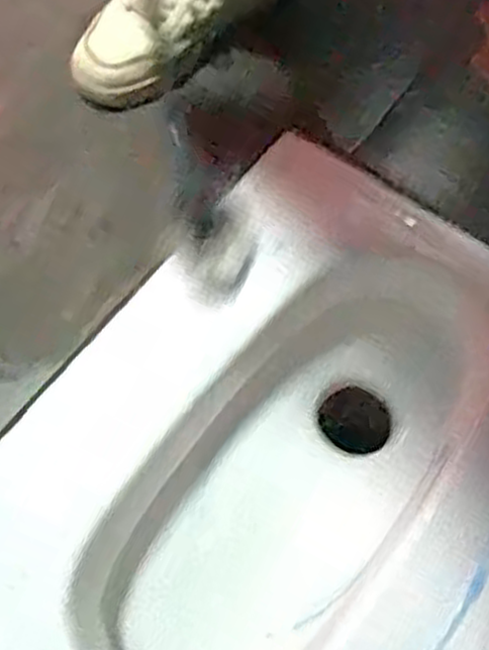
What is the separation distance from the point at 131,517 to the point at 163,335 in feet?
0.50

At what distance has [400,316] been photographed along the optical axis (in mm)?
799

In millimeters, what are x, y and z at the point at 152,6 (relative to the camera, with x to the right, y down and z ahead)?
(-80, -279, 723)

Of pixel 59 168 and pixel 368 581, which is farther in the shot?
pixel 59 168

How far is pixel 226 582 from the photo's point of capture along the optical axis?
70.3 cm

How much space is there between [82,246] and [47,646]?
32.1 cm

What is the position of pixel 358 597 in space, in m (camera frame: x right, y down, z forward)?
(0.087, 0.209, 0.602)

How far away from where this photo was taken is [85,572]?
1.996 feet

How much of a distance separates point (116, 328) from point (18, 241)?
11.5 cm

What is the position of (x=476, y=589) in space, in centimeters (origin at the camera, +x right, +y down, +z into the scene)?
(17.2, 19.6, 57.7)

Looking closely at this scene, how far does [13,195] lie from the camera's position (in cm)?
72.6

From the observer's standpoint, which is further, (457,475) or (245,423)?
(245,423)

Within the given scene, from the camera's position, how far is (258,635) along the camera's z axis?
26.69 inches

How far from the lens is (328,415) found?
78.7 centimetres

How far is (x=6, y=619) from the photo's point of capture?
58.9cm

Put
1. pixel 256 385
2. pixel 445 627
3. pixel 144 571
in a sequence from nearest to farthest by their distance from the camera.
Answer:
pixel 445 627 < pixel 144 571 < pixel 256 385

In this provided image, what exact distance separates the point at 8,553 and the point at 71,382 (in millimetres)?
141

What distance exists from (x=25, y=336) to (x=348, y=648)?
1.160 ft

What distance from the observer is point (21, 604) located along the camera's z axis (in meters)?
0.59

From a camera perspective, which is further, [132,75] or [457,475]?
[132,75]

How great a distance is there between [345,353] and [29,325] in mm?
306

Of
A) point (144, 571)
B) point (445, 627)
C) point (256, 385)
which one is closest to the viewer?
point (445, 627)

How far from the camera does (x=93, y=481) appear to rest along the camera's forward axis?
63.1 cm
